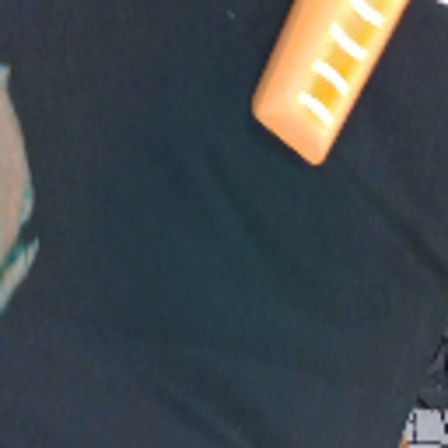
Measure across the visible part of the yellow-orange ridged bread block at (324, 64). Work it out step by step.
True span ≈ 4.9 cm
Edges: (279, 40), (362, 84)
Span in pixels = sqrt((362 - 279)^2 + (84 - 40)^2) = 94 px
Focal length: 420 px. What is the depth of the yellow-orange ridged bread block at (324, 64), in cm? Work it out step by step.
Distance from the camera = focal length * true span / span in pixels = 420 * 4.9 / 94 = 21.9 cm
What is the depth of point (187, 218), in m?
0.277
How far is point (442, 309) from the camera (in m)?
0.303
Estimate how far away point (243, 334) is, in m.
0.309
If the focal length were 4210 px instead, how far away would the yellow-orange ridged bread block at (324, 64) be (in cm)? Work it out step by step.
Distance from the camera = focal length * true span / span in pixels = 4210 * 4.9 / 94 = 219.5 cm
